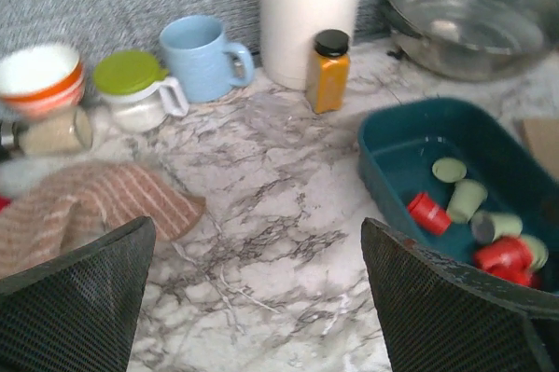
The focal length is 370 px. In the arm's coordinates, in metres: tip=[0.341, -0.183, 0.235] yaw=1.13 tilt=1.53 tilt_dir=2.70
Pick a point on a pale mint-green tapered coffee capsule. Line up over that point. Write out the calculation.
Pale mint-green tapered coffee capsule: pixel (470, 193)
Going straight down, the gripper lands at: (262, 353)
Offset right in the image ≈ 0.228 m
Offset up in the image ≈ 0.152 m
Image right, in the arm's axes = (cos(yaw), sin(yaw)) = (cos(1.13), sin(1.13)) = (0.427, 0.904)
Image up, in the arm's axes = (-sin(yaw), cos(yaw)) = (-0.904, 0.427)
Move = offset right · image right + offset up · image up = 0.228 · (0.427, 0.904) + 0.152 · (-0.904, 0.427) = (-0.040, 0.271) m
Target = tip + move = (0.341, -0.183) + (-0.040, 0.271) = (0.301, 0.088) m
Distance to move = √((-0.040)² + 0.271²) = 0.274 m
Already lined up (within 0.02 m)? 0.274 ≥ 0.02, so no
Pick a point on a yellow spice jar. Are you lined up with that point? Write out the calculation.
Yellow spice jar: pixel (329, 58)
Going straight down, the gripper lands at: (262, 353)
Offset right in the image ≈ 0.086 m
Offset up in the image ≈ 0.314 m
Image right, in the arm's axes = (cos(yaw), sin(yaw)) = (cos(1.13), sin(1.13)) = (0.427, 0.904)
Image up, in the arm's axes = (-sin(yaw), cos(yaw)) = (-0.904, 0.427)
Move = offset right · image right + offset up · image up = 0.086 · (0.427, 0.904) + 0.314 · (-0.904, 0.427) = (-0.247, 0.212) m
Target = tip + move = (0.341, -0.183) + (-0.247, 0.212) = (0.094, 0.029) m
Distance to move = √((-0.247)² + 0.212²) = 0.326 m
Lined up (within 0.02 m)? 0.326 ≥ 0.02, so no
